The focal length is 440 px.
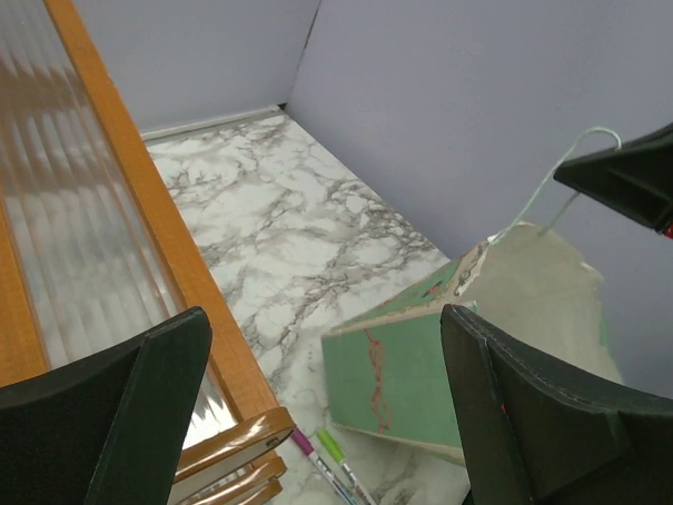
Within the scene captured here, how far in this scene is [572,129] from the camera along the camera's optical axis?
670mm

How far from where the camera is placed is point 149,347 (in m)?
0.104

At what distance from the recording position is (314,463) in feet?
1.597

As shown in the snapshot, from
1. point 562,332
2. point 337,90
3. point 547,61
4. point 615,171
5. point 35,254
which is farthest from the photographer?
point 337,90

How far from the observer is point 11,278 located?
206mm

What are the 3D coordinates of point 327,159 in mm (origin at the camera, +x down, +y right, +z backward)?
(-191, -18, -903)

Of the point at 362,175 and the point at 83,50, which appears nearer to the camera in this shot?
the point at 83,50

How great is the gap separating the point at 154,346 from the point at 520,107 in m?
0.737

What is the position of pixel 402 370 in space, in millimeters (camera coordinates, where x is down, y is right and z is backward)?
(107, 59, -390)

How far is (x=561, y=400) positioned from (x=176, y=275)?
21.1 centimetres

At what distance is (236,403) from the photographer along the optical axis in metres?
0.203

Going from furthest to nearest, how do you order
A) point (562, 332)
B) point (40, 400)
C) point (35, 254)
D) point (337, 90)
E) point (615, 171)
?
1. point (337, 90)
2. point (562, 332)
3. point (615, 171)
4. point (35, 254)
5. point (40, 400)

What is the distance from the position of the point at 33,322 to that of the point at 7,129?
0.460 ft

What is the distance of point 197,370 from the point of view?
0.134 m

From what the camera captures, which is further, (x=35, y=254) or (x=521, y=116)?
(x=521, y=116)

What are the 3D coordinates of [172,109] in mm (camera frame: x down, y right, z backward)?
(-249, -286, -769)

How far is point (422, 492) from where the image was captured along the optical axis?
51.6 centimetres

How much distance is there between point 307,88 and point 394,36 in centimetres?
23.9

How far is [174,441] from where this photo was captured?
0.378ft

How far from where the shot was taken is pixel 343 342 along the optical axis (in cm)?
48.4

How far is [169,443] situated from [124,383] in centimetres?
3.2

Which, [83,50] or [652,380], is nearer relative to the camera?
[83,50]

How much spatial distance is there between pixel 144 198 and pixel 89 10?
1.438ft
